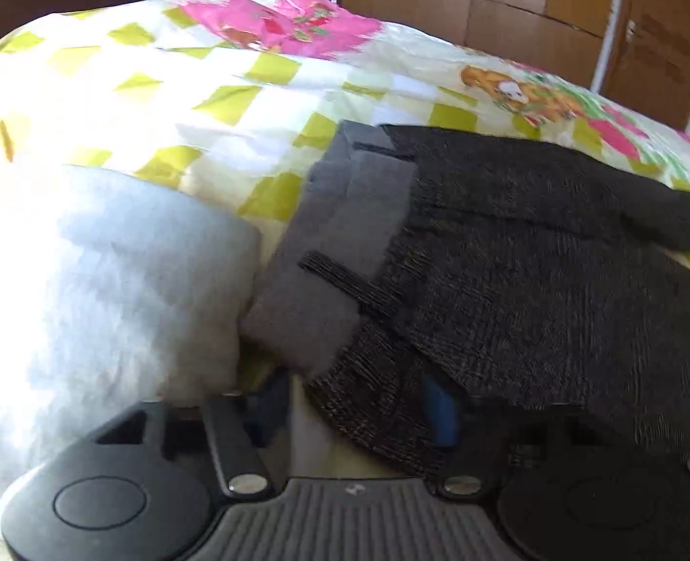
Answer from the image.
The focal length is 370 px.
[request] From the camera, how far is the spot at (239, 188)?
[A] 14 in [B] 4 in [C] 10 in [D] 6 in
[reply] [C] 10 in
[request] Along the viewing direction, how far away is the white pillow at pixel (122, 284)?
[A] 1 in [B] 3 in [C] 9 in [D] 5 in
[reply] [D] 5 in
[request] how about the spot at (396, 27), is it farther than 20 in from the camera
[A] No [B] Yes
[reply] [B] Yes
[request] Which one is farther, camera-wise: the spot at (166, 392) or the spot at (201, 285)?
[A] the spot at (201, 285) [B] the spot at (166, 392)
[reply] [A] the spot at (201, 285)
[request] How far back from the lens is the spot at (498, 269)?
[A] 4 in [B] 17 in [C] 8 in [D] 36 in
[reply] [C] 8 in
